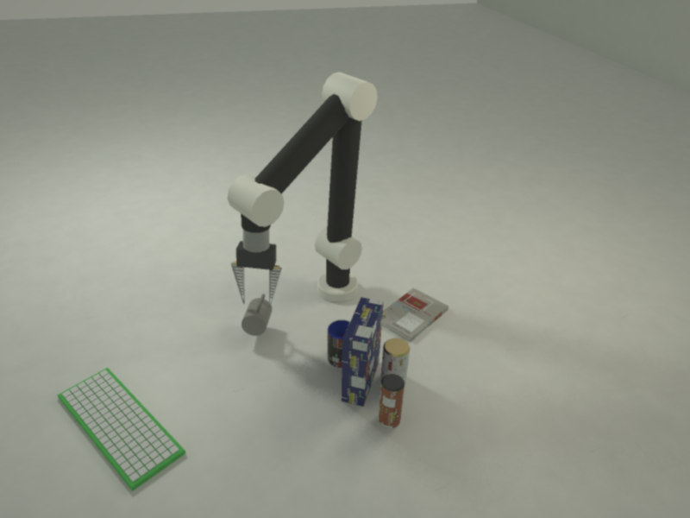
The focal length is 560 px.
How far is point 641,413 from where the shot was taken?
1359 mm

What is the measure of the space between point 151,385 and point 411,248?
0.97 m

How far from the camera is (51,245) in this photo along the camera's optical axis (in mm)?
1910

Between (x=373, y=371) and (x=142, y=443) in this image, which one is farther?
(x=373, y=371)

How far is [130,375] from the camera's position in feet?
4.69

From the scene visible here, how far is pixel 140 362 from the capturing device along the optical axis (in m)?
1.47

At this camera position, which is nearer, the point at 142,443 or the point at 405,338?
the point at 142,443

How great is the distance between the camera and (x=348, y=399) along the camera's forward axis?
1.36 metres

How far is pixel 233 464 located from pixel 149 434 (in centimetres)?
20.8

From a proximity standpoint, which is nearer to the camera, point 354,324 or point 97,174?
point 354,324

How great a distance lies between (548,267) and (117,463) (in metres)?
1.40

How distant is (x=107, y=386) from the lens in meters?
1.38

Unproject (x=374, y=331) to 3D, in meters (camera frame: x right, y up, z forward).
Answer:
(0.070, -0.172, 1.311)

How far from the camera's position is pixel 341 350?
4.671 ft

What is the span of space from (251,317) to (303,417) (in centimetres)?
30.9

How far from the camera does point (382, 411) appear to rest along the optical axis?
4.209ft

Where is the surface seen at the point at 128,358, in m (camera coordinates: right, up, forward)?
(-0.576, -0.265, 1.478)
